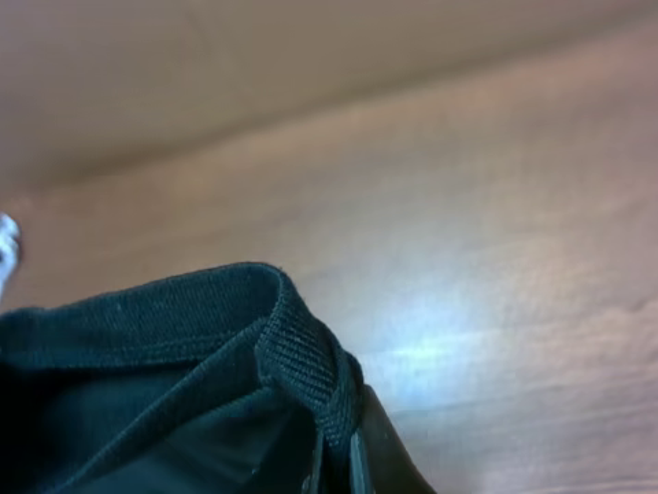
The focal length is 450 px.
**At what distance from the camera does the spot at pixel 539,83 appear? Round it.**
About 61 cm.

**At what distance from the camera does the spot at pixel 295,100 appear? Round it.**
About 68 cm.

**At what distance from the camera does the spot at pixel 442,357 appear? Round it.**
About 52 cm.

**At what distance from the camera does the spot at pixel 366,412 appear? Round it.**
About 8 cm.

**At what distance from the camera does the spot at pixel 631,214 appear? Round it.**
About 52 cm.

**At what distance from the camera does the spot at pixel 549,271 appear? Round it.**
About 52 cm.

